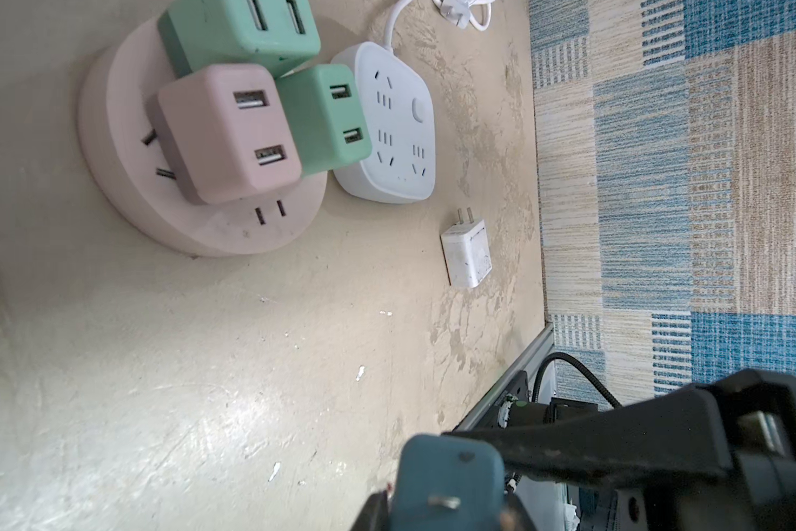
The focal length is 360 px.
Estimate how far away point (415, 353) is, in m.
0.338
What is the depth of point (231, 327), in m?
0.193
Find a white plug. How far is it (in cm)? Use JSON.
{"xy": [466, 246], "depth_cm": 36.8}
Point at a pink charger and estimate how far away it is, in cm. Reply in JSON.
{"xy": [214, 113], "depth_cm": 12.0}
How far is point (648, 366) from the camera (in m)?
0.686
